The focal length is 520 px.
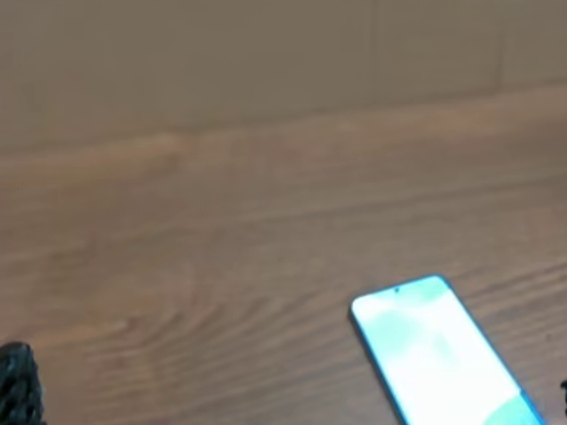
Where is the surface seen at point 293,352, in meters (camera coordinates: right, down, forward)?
(0.007, 0.094, 0.355)

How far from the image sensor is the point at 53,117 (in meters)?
0.55

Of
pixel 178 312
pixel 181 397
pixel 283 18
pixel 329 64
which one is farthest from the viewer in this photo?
pixel 329 64

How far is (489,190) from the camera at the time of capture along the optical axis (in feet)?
1.51

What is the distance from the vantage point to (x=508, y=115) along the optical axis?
0.55m

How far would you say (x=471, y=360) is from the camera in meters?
0.33

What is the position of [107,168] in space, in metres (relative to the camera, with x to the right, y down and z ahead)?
(-0.179, -0.045, 0.530)

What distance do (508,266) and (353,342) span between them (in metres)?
0.14

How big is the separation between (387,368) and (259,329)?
3.63 inches

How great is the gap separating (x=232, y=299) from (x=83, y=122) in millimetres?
289

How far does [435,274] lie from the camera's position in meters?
0.40

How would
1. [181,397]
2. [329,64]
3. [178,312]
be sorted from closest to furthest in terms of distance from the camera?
[181,397] < [178,312] < [329,64]

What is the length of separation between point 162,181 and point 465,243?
0.28 metres

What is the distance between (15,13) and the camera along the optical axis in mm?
477

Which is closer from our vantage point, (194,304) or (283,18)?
(194,304)

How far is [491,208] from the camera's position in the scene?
0.44 meters

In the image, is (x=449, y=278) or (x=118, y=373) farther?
(x=449, y=278)

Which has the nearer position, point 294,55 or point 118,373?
point 118,373

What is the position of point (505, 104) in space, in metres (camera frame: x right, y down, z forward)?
(0.246, -0.120, 0.566)

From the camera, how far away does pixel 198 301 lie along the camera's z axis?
0.40 meters

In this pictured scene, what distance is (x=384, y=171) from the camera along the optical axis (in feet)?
1.61

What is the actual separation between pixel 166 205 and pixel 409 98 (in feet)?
0.98

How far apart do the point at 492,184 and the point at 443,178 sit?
44 millimetres
